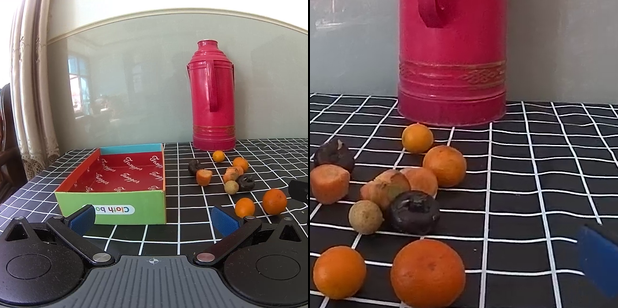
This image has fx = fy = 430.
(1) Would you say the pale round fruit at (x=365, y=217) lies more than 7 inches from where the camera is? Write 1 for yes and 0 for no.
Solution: 1
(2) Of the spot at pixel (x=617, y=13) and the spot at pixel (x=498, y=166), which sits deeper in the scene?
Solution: The spot at pixel (x=617, y=13)
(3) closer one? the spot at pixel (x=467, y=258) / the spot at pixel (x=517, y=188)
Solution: The spot at pixel (x=467, y=258)
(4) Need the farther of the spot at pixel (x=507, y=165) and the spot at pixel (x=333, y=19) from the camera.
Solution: The spot at pixel (x=333, y=19)
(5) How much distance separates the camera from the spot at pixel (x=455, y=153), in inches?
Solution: 14.8 inches
